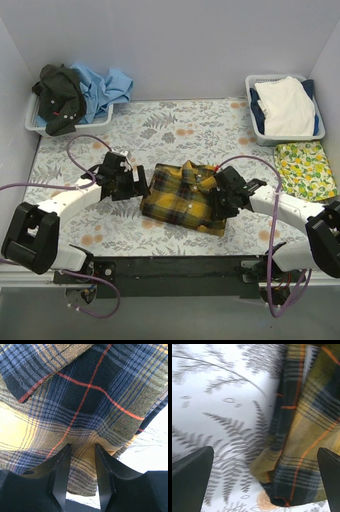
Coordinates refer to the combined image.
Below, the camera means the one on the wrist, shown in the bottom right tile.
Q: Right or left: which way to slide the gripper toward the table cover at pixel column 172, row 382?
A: left
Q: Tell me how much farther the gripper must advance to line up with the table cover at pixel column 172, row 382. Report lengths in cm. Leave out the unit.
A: 3.0
